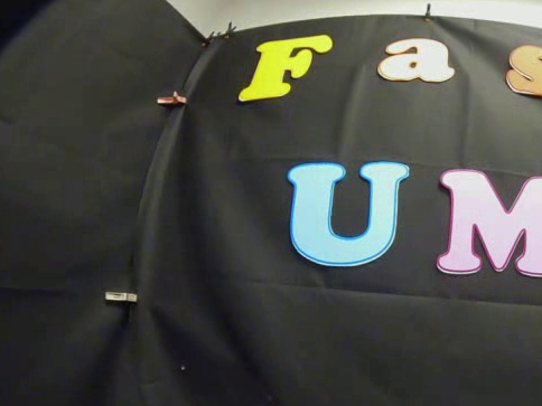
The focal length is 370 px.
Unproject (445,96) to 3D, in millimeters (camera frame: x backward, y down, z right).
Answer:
(-1067, -422, 509)

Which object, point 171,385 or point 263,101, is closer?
point 171,385

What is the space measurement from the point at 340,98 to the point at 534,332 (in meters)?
1.019

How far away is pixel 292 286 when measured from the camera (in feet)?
3.200

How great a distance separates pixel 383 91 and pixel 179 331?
1.068 metres

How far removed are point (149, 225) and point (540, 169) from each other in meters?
1.273

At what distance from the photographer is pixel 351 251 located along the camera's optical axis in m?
0.957

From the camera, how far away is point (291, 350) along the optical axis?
920 mm

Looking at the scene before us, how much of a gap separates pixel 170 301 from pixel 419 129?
0.970 metres

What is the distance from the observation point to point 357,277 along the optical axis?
3.035 ft

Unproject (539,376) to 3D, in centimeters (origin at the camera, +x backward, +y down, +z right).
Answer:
(-65.4, 51.2, 66.9)

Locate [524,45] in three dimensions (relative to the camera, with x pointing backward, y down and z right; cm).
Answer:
(-106.6, -77.8, 82.1)

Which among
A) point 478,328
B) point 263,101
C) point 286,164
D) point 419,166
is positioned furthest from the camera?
point 263,101

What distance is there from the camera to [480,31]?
1.138 m

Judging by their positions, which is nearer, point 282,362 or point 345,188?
point 282,362

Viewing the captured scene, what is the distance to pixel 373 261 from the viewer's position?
0.927 meters

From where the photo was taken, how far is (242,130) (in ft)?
4.125

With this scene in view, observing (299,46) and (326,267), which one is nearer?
(326,267)

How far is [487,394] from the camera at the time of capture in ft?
2.272

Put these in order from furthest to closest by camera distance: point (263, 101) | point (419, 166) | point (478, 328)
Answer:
point (263, 101), point (419, 166), point (478, 328)

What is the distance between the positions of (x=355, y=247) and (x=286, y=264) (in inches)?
7.86

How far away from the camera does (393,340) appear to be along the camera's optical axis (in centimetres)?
83.1

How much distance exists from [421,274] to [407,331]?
17.7cm
